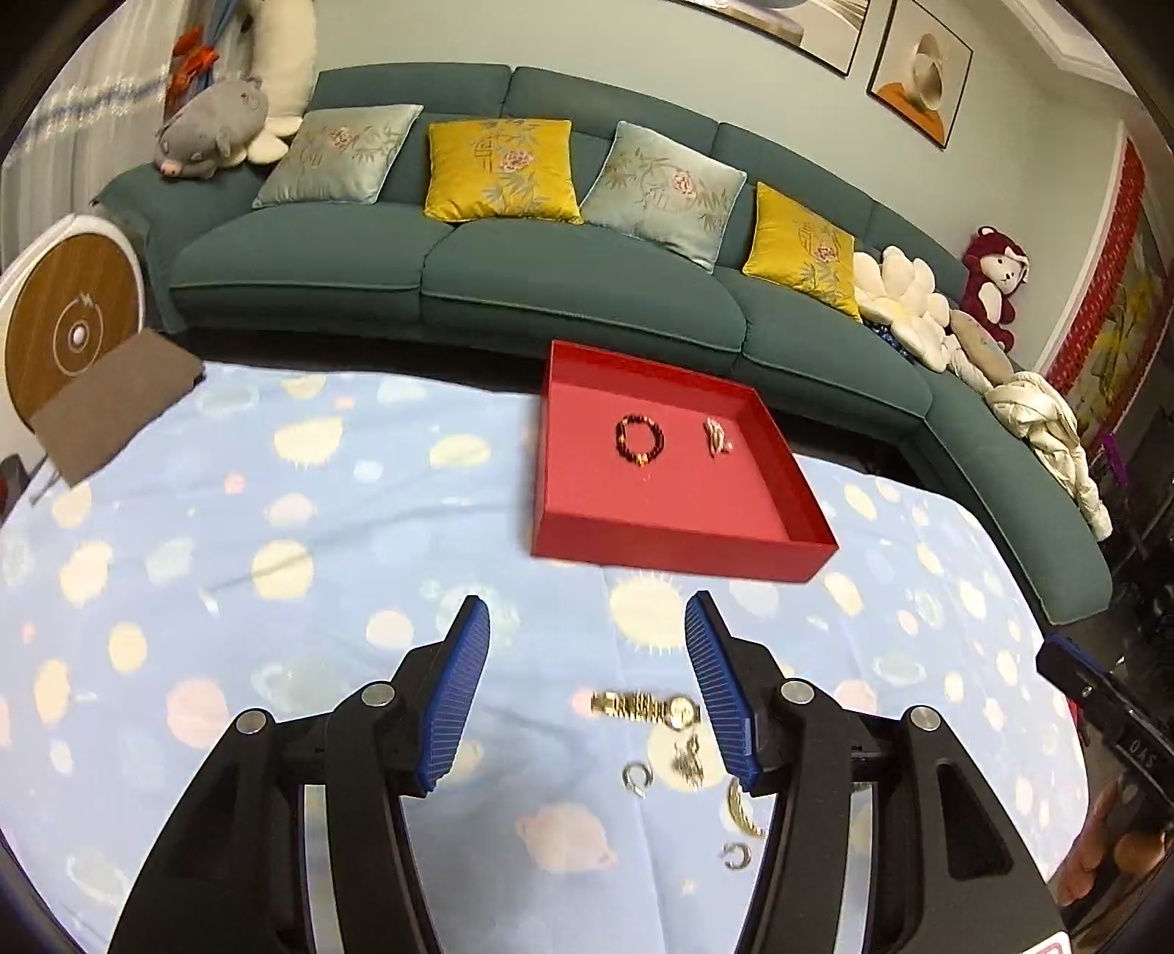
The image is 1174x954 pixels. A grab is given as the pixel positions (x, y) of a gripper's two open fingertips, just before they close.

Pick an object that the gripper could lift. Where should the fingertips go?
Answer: [[528, 371], [561, 388]]

